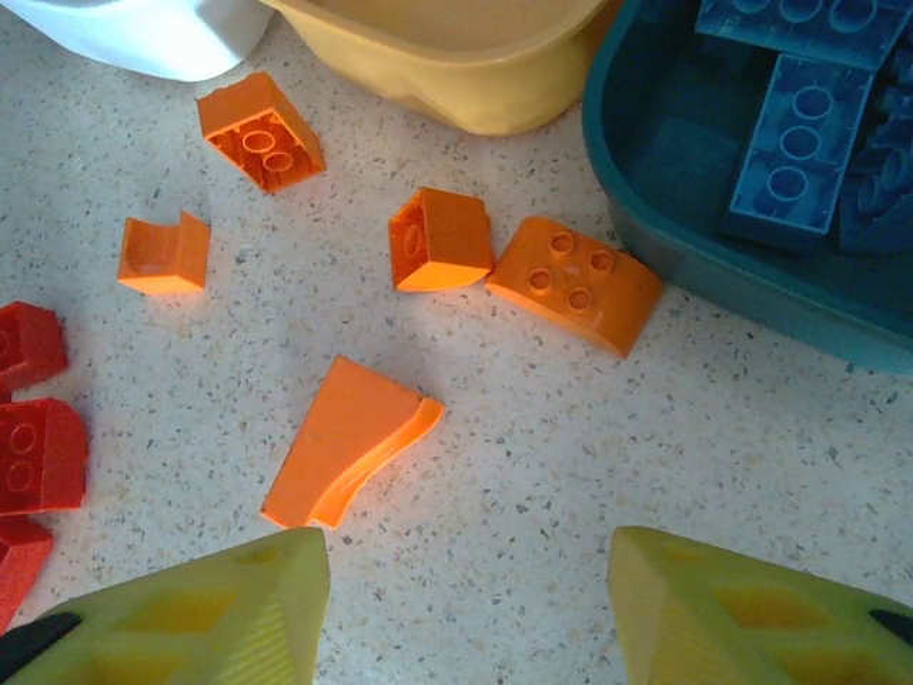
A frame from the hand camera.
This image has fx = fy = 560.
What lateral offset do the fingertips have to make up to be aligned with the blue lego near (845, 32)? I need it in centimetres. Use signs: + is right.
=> 12.7
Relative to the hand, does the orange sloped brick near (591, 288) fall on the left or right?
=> right
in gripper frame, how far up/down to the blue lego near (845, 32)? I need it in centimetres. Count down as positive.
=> -8.5
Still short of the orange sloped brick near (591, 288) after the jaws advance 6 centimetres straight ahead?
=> Yes
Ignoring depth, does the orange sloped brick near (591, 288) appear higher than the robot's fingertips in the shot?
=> Yes
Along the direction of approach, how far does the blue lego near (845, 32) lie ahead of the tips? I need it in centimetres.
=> 14.5
